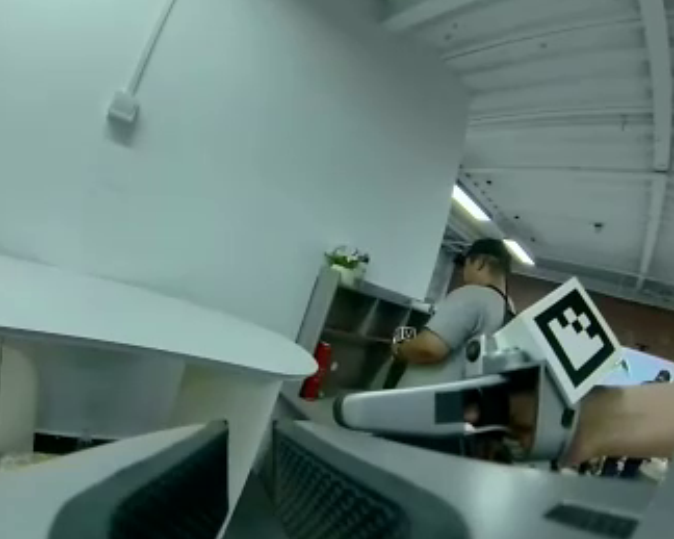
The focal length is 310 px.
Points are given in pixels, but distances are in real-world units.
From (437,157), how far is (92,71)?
186.3 cm

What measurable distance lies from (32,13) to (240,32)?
0.78 metres

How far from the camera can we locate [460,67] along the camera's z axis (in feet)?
6.34

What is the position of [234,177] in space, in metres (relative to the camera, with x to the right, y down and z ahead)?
(-0.387, -0.359, 1.140)

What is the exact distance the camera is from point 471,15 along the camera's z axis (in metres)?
1.51

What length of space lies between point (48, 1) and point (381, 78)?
59.85 inches

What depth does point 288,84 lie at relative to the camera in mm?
1207

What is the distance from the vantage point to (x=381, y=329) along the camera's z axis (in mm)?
1848

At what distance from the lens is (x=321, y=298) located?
1500 mm

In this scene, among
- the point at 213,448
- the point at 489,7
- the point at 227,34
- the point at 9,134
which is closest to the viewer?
the point at 213,448

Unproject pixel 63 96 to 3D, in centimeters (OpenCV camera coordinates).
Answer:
(-83.7, -57.0, 67.3)

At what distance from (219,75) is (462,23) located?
1.50m

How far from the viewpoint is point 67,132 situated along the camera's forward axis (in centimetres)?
71.0

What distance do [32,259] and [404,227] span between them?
1.78 m

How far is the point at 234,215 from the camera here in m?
1.17

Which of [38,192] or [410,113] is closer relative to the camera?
[38,192]

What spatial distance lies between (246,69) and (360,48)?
67.1 centimetres

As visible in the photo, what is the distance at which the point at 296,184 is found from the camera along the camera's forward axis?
4.365 feet

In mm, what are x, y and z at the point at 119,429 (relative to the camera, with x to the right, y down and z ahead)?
(-842, 679, 997)

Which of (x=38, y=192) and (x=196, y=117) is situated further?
(x=196, y=117)

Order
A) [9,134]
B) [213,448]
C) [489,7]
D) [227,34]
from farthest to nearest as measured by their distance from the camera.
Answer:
[489,7]
[227,34]
[9,134]
[213,448]

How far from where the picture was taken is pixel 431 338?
50.16 inches
